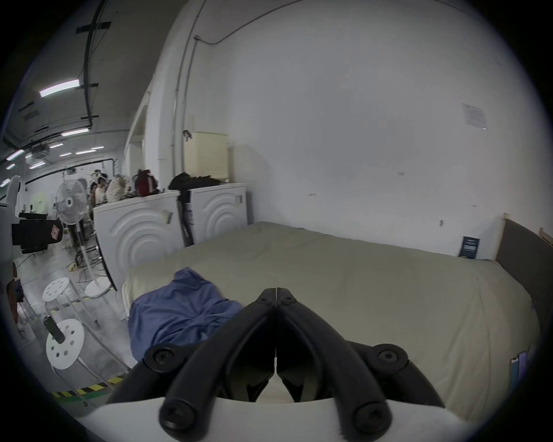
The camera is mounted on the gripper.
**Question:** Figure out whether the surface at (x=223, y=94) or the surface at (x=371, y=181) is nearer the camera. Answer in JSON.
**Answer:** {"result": "surface at (x=371, y=181)"}

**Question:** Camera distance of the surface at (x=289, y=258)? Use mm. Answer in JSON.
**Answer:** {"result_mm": 770}

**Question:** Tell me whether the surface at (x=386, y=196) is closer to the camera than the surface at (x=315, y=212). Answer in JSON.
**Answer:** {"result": true}

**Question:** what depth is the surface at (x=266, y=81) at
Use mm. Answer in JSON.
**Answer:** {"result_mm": 1188}

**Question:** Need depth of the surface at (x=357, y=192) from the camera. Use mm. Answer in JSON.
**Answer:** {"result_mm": 1033}

